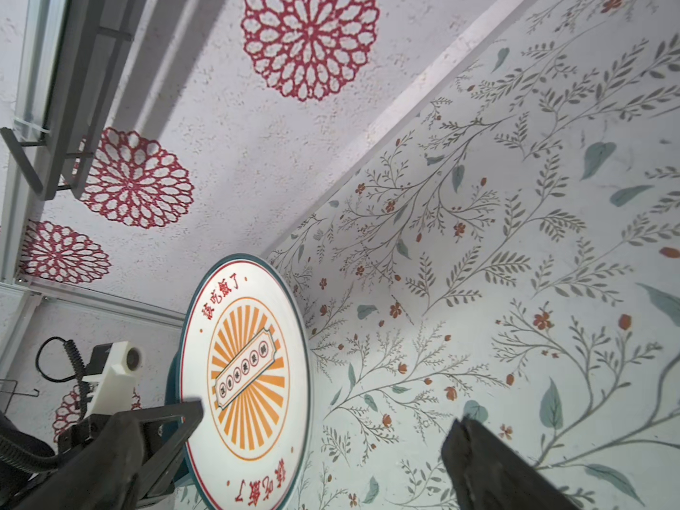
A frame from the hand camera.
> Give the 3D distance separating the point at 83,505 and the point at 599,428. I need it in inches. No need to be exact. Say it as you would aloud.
eleven inches
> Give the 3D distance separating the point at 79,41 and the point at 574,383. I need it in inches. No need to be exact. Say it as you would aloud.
eighteen inches
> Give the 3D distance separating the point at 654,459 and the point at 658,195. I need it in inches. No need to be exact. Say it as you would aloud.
six inches
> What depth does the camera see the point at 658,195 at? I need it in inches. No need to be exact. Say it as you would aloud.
ten inches
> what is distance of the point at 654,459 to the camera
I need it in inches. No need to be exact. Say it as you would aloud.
nine inches
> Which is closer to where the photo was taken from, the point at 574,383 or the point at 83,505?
the point at 83,505
